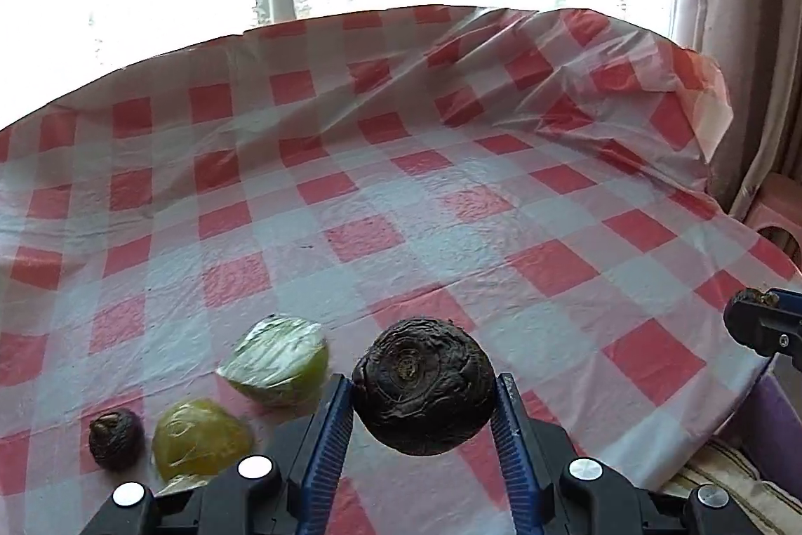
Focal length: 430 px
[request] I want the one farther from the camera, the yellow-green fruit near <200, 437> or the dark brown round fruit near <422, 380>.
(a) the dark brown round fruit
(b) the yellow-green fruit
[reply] b
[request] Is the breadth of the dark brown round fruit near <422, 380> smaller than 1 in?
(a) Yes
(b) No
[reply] b
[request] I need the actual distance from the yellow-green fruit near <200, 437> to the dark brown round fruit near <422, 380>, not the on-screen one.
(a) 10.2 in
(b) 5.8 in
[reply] b
